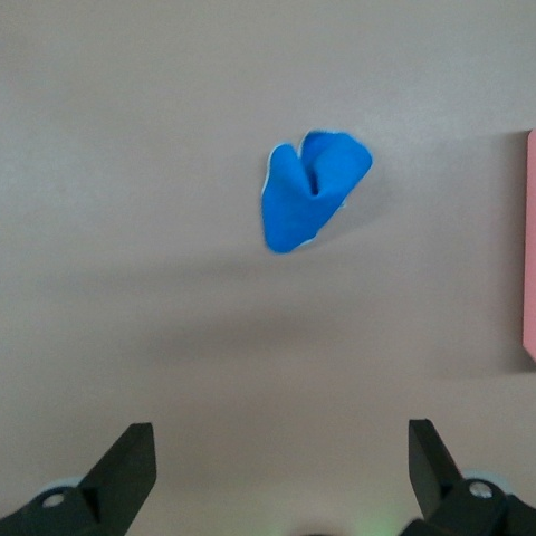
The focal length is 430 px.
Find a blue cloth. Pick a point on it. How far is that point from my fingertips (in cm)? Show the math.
Where the fingertips would meet: at (283, 427), depth ≈ 16.4 cm
Blue cloth: at (307, 184), depth ≈ 49.8 cm
Forward = object depth - fingertip depth = 49.8 - 16.4 = 33.4 cm
Right of the fingertips ≈ 0.6 cm
Down from the fingertips ≈ -15.8 cm
Total distance = √(forward² + right² + down²) = √(33.4² + 0.6² + (-15.8)²) = 37.0 cm
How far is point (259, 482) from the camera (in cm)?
67.4
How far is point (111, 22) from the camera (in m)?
0.562
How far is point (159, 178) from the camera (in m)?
0.597
